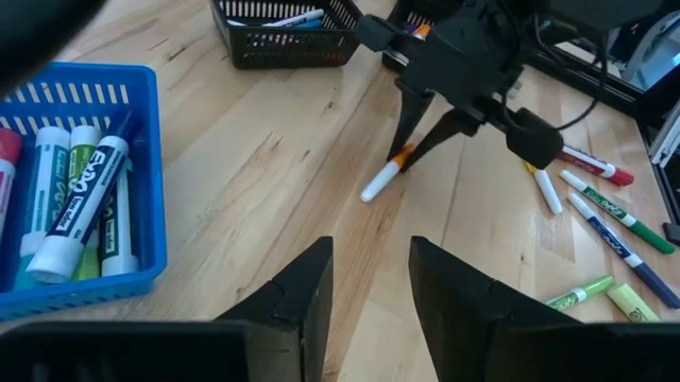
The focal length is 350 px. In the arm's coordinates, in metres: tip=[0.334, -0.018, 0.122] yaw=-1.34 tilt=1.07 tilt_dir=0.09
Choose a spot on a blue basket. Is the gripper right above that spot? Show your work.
Blue basket: at (77, 93)
Going straight down, the gripper lands at: (303, 362)
Offset right in the picture ≈ -0.173 m
Offset up in the picture ≈ 0.139 m
Picture right, in the arm's axes = (cos(yaw), sin(yaw)) = (cos(-1.34), sin(-1.34)) = (0.229, -0.973)
Picture up, in the arm's axes = (-sin(yaw), cos(yaw)) = (0.973, 0.229)
Move = offset right · picture right + offset up · picture up = -0.173 · (0.229, -0.973) + 0.139 · (0.973, 0.229) = (0.096, 0.200) m
Goal = tip + move = (0.334, -0.018) + (0.096, 0.200) = (0.430, 0.182) m
Length of the move = √(0.096² + 0.200²) = 0.222 m
Lined up (within 0.02 m)? 0.222 ≥ 0.02, so no
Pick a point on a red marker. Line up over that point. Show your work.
Red marker: at (572, 155)
Going straight down, the gripper lands at: (303, 362)
Offset right in the picture ≈ 0.302 m
Offset up in the picture ≈ 0.244 m
Picture right, in the arm's axes = (cos(yaw), sin(yaw)) = (cos(-1.34), sin(-1.34)) = (0.229, -0.973)
Picture up, in the arm's axes = (-sin(yaw), cos(yaw)) = (0.973, 0.229)
Move = offset right · picture right + offset up · picture up = 0.302 · (0.229, -0.973) + 0.244 · (0.973, 0.229) = (0.307, -0.238) m
Goal = tip + move = (0.334, -0.018) + (0.307, -0.238) = (0.641, -0.256) m
Length of the move = √(0.307² + (-0.238)²) = 0.388 m
Already lined up (within 0.02 m)? 0.388 ≥ 0.02, so no
